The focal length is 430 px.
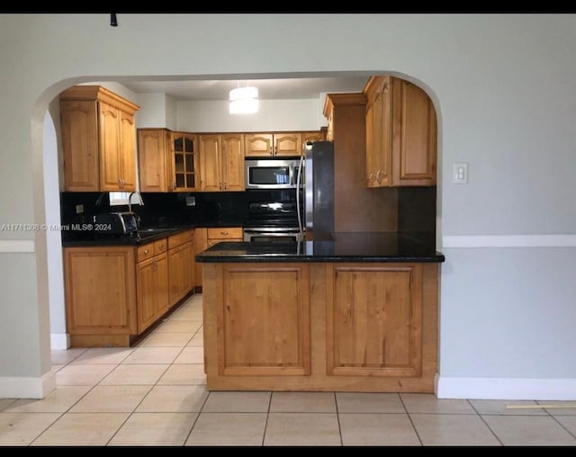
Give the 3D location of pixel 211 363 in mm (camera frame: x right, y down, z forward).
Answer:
(-465, 828, 2627)

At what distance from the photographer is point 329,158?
13.3ft

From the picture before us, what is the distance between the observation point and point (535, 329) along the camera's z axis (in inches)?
97.0

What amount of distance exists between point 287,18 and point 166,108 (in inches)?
124

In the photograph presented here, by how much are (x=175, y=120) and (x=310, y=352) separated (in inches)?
153

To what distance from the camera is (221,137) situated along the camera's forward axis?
5496mm

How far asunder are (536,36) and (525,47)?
0.08 metres

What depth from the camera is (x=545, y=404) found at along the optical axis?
2414 mm

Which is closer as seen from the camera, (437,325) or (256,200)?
(437,325)

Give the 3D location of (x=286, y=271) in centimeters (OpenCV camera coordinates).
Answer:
(-1, 25, 256)

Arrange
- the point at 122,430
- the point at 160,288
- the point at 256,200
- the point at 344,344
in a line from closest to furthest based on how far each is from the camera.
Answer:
1. the point at 122,430
2. the point at 344,344
3. the point at 160,288
4. the point at 256,200

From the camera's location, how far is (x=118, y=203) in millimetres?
4531

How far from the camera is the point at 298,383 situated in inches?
103

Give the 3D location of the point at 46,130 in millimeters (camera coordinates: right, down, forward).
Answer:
(-1942, -785, 3451)

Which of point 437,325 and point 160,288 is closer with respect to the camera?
point 437,325

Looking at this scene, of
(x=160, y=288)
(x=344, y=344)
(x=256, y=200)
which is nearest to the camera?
(x=344, y=344)

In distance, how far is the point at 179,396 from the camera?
258 cm

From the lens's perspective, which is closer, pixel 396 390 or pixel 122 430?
pixel 122 430

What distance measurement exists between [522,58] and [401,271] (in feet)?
4.43

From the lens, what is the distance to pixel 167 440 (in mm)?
2098

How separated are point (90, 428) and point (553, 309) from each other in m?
2.61

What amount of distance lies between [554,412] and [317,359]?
131cm

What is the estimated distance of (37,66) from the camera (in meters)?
2.44
